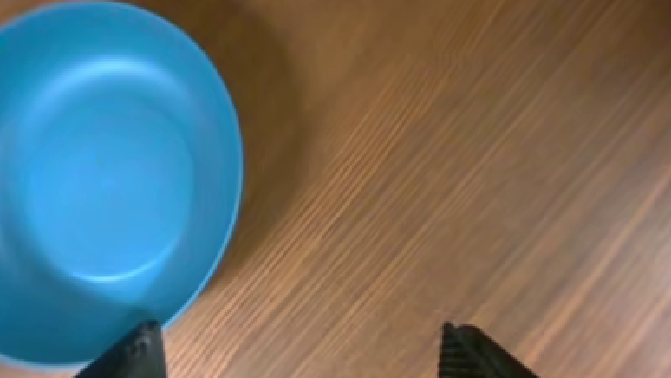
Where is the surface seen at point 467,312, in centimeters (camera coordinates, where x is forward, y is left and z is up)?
(30.8, -7.0, -6.5)

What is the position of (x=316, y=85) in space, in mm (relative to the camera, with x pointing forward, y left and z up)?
(332, 12, 62)

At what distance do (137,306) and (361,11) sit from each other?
0.219 m

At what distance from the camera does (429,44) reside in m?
0.326

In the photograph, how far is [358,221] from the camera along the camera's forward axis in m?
0.321

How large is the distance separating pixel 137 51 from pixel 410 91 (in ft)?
0.542

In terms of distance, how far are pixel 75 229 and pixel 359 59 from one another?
7.94 inches

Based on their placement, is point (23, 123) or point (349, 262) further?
point (23, 123)

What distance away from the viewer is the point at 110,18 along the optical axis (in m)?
0.314

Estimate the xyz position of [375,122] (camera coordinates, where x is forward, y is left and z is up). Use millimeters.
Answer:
(325, -23, 39)

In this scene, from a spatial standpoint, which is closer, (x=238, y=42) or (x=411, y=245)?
(x=411, y=245)

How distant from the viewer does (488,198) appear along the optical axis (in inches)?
12.30

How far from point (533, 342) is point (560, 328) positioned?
1.6 centimetres

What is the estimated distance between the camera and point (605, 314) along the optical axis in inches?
11.76

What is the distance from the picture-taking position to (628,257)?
30.0 cm

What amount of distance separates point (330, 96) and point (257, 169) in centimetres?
6.1

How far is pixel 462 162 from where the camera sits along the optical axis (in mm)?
316

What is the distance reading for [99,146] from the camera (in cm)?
34.5

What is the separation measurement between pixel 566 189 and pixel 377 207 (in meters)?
0.102

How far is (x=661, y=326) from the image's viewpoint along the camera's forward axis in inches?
11.60

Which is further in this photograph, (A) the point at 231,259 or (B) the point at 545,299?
(A) the point at 231,259
